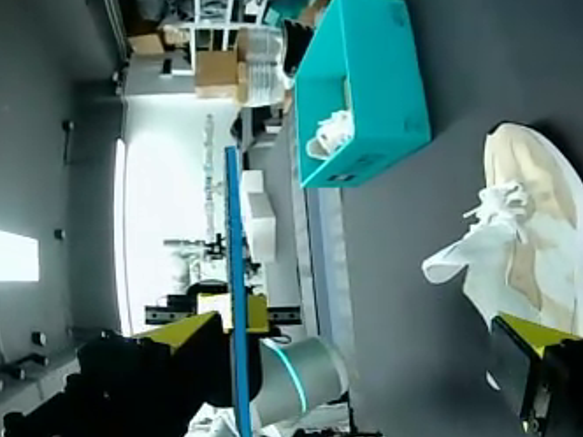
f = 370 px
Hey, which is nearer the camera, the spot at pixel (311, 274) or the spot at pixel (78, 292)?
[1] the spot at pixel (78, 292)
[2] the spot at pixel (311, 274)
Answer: 2
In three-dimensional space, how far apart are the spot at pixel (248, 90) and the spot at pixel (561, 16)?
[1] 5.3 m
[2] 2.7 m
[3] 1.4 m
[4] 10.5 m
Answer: 2
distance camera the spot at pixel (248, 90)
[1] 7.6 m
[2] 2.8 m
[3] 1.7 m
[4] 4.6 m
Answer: 2
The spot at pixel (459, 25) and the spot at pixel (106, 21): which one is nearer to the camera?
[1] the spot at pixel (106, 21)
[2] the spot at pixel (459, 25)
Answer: 2
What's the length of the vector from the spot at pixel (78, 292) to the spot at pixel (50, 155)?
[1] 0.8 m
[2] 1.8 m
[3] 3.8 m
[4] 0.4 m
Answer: 2
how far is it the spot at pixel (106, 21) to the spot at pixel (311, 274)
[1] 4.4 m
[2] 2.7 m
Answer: 1
